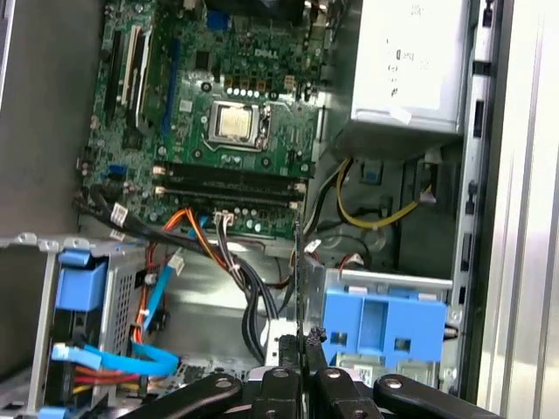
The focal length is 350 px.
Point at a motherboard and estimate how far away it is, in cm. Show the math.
Pixel: (206, 120)
Endpoints: (95, 95), (320, 122)
Span in pixels = √((320 - 95)² + (122 - 95)²) = 227 px
True span ≈ 25.0 cm
Depth = focal length · true span / span in pixels = 350 · 25.0 / 227 = 38.5 cm
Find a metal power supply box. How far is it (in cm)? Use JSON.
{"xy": [398, 78], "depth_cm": 24.5}
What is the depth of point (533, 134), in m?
0.408
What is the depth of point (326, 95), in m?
0.392
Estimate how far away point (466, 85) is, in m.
0.245
